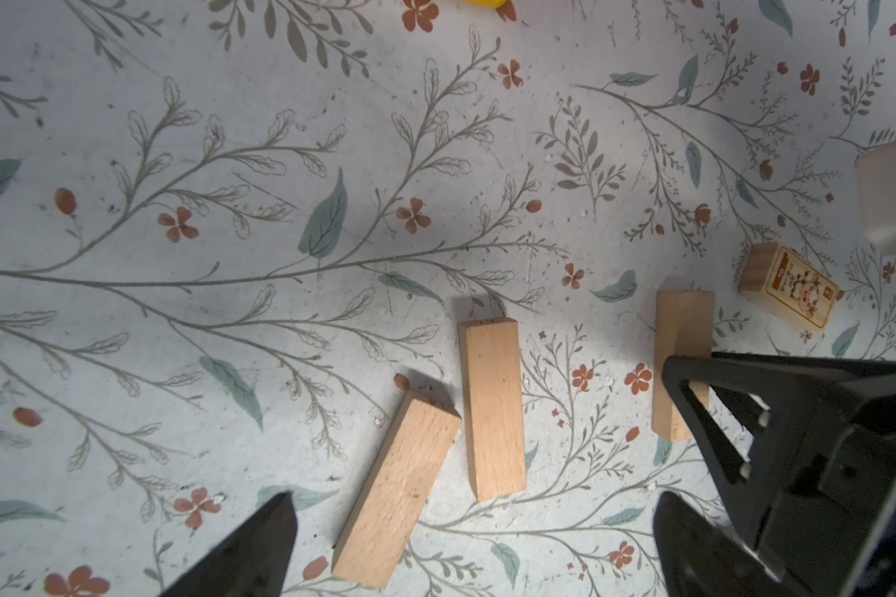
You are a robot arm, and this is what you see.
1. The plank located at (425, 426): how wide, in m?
0.027 metres.
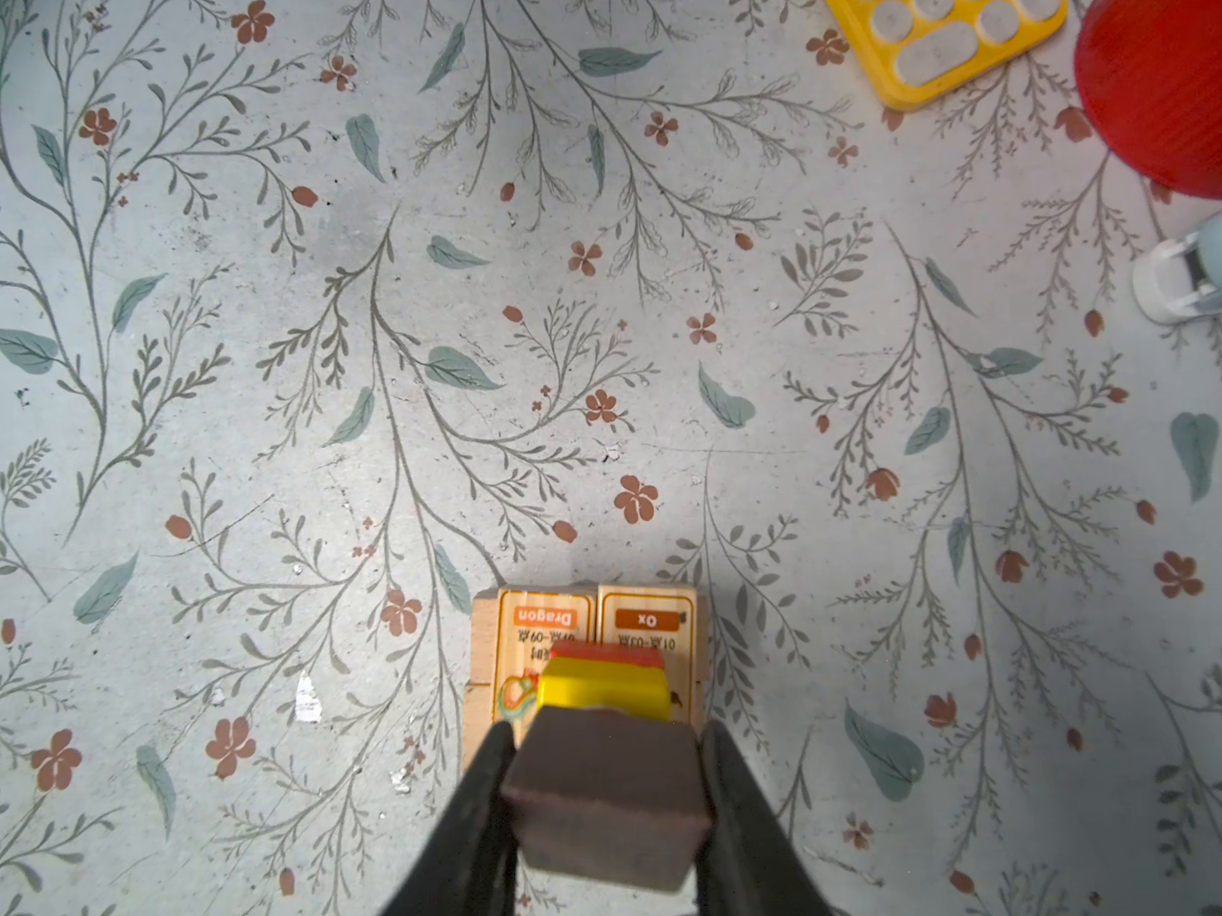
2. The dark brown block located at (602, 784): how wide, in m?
0.030 metres.
